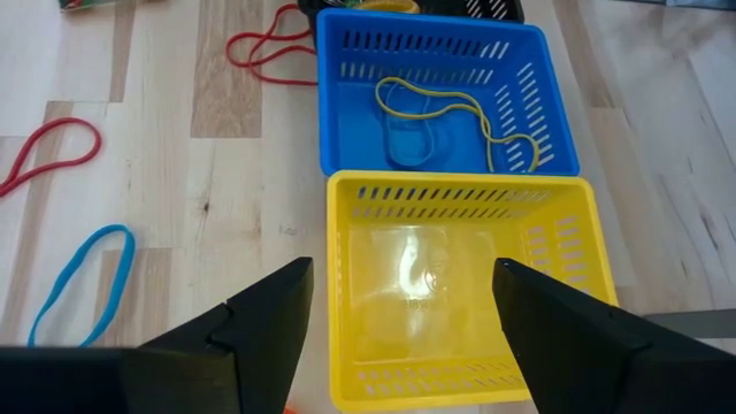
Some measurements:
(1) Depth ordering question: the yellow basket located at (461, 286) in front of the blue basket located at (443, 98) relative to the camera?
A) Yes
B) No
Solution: A) Yes
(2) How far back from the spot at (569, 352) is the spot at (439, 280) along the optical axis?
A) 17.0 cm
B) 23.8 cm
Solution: A) 17.0 cm
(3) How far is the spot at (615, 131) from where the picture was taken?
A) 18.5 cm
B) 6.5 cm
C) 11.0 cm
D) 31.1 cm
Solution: D) 31.1 cm
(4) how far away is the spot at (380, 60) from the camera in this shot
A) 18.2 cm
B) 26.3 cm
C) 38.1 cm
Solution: B) 26.3 cm
